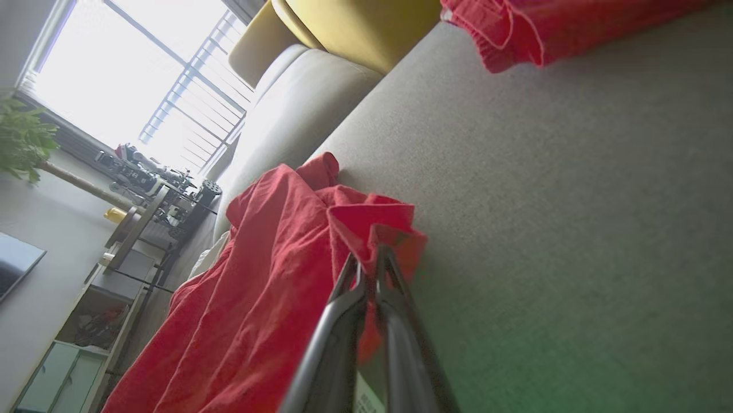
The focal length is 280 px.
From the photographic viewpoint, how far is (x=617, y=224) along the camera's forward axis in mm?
102

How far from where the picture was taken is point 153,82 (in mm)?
2746

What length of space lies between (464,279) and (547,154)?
0.071 meters

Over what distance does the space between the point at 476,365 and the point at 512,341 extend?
0.017m

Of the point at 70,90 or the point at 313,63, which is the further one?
the point at 70,90

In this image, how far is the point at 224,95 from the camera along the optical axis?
3.006m

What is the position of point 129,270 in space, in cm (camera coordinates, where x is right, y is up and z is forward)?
(-189.6, -51.5, 222.4)

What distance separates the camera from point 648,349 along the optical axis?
82mm

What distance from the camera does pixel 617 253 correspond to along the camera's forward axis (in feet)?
0.321

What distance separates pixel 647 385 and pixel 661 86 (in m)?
0.117

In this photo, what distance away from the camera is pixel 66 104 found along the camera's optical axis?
2.588 metres

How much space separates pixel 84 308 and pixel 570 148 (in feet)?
9.447

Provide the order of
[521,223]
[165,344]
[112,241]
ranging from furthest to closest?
[112,241]
[165,344]
[521,223]

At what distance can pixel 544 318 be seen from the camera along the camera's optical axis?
10.3cm

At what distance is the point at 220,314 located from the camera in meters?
0.211

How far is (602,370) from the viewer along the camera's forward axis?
3.40 inches

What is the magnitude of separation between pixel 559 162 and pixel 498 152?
0.031 metres

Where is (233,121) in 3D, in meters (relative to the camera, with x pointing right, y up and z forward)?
(-1.475, 0.944, 3.168)

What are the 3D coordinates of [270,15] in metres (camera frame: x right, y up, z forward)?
(-0.684, 1.352, 1.995)

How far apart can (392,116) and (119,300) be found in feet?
8.649

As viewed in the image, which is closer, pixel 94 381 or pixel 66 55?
pixel 94 381

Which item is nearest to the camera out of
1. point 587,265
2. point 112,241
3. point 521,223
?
point 587,265

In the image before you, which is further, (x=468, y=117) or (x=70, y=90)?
(x=70, y=90)
